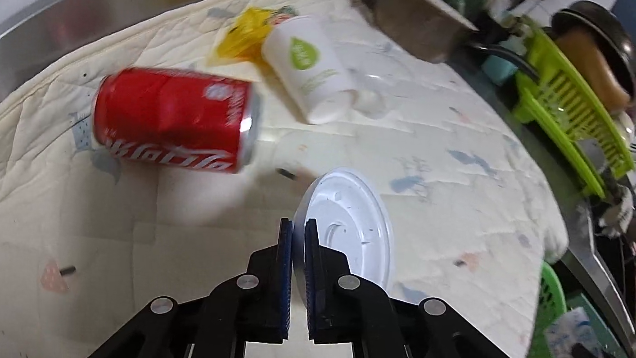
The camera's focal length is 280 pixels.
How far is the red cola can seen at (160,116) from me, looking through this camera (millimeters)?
148 millimeters
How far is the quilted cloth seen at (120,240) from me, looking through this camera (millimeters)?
150 millimeters
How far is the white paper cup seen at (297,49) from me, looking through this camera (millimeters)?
220 millimeters
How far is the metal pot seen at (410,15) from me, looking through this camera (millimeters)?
357 millimeters
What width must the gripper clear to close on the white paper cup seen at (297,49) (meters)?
0.053 meters
